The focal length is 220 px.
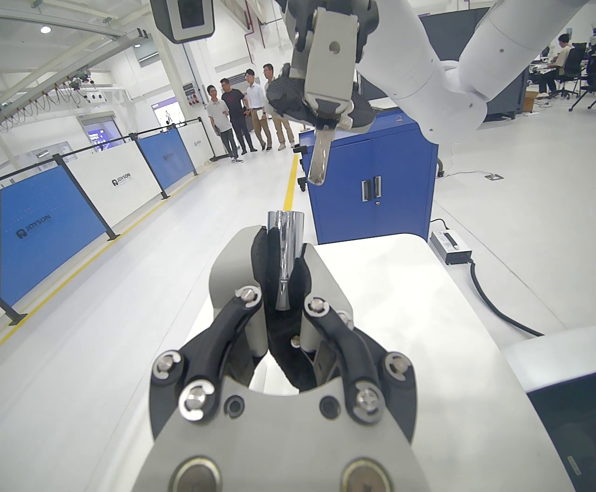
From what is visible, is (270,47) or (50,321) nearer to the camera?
(50,321)

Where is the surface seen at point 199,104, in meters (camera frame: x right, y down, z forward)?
(-1.936, -3.308, 4.930)

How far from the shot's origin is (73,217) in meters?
2.51

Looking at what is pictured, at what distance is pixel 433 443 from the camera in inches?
10.45

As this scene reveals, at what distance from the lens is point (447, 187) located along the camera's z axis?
205.2 cm

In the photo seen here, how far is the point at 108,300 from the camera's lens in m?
1.77

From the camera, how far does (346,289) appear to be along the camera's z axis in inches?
20.59

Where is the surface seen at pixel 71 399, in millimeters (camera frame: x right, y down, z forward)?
(-1147, 802, 1079)

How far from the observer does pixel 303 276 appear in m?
0.10

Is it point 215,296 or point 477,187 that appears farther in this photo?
point 477,187

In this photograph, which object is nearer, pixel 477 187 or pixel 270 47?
pixel 477 187

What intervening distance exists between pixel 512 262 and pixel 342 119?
167.3 cm

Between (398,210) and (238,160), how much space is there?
4.73 m

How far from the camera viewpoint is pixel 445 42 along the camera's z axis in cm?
231.9

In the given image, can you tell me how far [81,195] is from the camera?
2.62m

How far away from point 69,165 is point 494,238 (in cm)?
418.7

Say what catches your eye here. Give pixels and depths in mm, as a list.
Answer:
- key [321,155]: 107 mm
- lock [285,233]: 111 mm

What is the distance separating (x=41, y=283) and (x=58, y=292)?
342 mm
